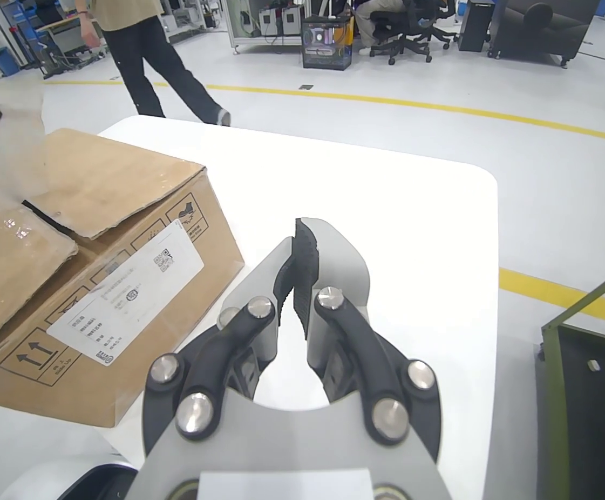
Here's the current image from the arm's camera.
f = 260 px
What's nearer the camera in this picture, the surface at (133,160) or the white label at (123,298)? The white label at (123,298).
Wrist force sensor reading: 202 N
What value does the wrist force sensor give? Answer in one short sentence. The wrist force sensor reads 202 N.
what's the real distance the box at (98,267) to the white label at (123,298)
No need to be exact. 0.04 m.
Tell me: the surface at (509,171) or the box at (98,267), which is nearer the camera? The box at (98,267).
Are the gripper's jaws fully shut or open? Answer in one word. Open
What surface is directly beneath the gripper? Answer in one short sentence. The gripper is above a white tabletop.
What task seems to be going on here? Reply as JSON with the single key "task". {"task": "handling a cardboard box with a gripper"}
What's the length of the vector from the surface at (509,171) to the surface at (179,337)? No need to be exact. 1.77 m.
